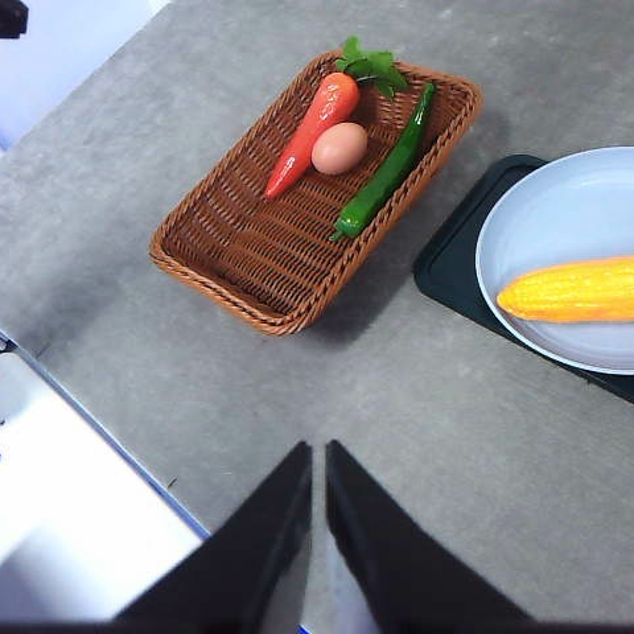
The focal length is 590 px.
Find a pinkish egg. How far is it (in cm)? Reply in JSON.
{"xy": [341, 148], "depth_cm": 55.0}
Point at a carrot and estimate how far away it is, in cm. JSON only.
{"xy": [312, 116], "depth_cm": 56.5}
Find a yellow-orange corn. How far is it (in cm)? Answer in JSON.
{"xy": [609, 288], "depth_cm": 40.3}
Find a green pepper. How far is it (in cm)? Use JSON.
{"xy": [385, 180], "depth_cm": 52.2}
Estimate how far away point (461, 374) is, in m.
0.452
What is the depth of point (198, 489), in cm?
47.0
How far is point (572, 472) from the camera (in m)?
0.396
